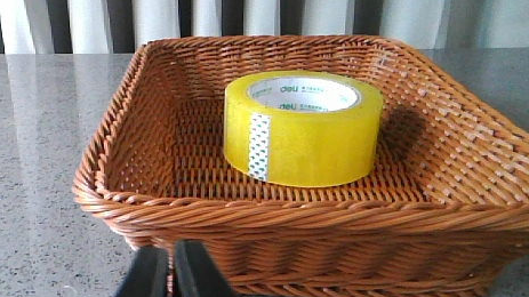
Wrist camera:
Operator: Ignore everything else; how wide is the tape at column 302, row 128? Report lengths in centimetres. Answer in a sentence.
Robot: To fit around the tape at column 302, row 128, the fingers should spread 10.5 centimetres.
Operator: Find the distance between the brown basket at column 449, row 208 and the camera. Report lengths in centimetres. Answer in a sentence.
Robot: In this image, the depth of the brown basket at column 449, row 208 is roughly 24.6 centimetres.
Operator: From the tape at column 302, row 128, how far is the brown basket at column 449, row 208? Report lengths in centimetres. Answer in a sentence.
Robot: The brown basket at column 449, row 208 lies at a distance from the tape at column 302, row 128 of about 13.1 centimetres.
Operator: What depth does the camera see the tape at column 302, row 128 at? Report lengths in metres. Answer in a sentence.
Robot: In this image, the depth of the tape at column 302, row 128 is roughly 0.365 metres.
